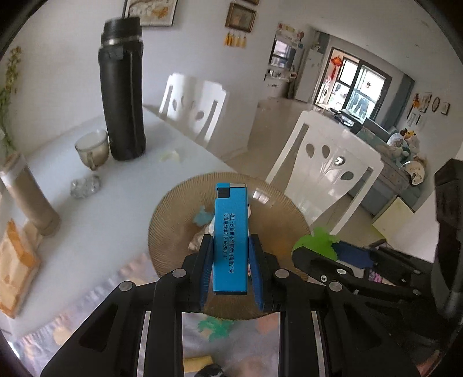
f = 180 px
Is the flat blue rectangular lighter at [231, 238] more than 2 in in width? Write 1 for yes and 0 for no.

0

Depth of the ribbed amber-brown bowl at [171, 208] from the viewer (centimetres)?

Estimated at 28.9 cm.

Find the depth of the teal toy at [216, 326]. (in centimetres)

Depth: 20.7 cm.

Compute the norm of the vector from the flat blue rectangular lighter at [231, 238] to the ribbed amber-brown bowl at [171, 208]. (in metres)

Around 0.209 m.

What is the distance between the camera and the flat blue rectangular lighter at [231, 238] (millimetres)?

It's about 105 mm away.

